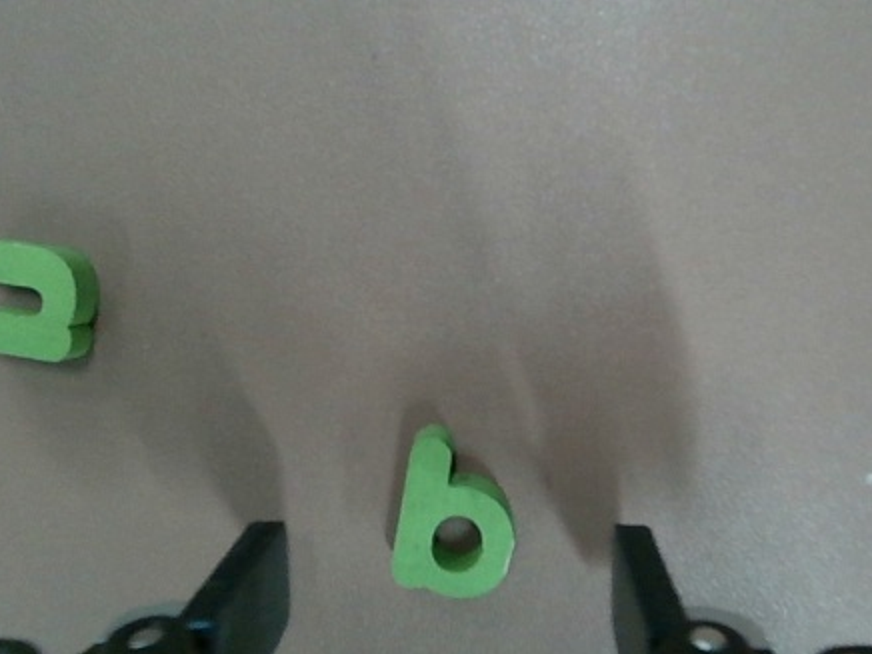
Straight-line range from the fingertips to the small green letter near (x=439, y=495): 0.02 m.
